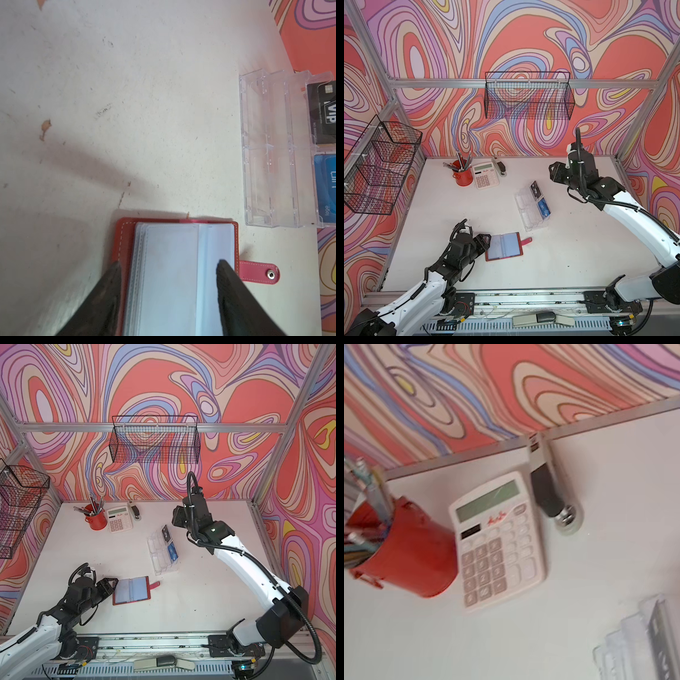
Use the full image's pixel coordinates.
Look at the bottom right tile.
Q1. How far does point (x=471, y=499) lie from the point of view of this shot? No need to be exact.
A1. About 0.58 m

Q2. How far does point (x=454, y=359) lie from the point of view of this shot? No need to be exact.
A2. About 0.57 m

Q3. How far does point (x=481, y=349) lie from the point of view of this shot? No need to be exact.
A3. About 0.55 m

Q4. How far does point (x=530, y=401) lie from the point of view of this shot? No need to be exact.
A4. About 0.60 m

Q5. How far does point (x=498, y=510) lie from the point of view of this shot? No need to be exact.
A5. About 0.56 m

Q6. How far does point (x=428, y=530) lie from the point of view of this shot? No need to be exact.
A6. About 0.57 m

